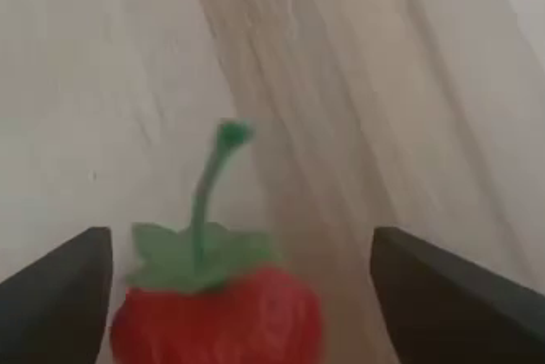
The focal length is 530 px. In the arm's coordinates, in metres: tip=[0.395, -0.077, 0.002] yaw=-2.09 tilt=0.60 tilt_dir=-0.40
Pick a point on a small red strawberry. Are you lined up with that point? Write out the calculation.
Small red strawberry: at (212, 337)
Spot straight below the gripper: (250, 242)
Error right in the picture ≈ -0.008 m
Error up in the picture ≈ -0.017 m
Picture right, in the arm's axes = (cos(yaw), sin(yaw)) = (cos(-2.09), sin(-2.09)) = (-0.496, -0.868)
Picture up, in the arm's axes = (-sin(yaw), cos(yaw)) = (0.868, -0.496)
Move = error right * picture right + error up * picture up = -0.008 * (-0.496, -0.868) + (-0.017) * (0.868, -0.496) = (-0.011, 0.015) m
Goal = tip + move = (0.395, -0.077) + (-0.011, 0.015) = (0.384, -0.062) m
Distance to move = sqrt((-0.011)^2 + 0.015^2) = 0.019 m
Lined up (within 0.02 m)? 0.019 < 0.02, so yes
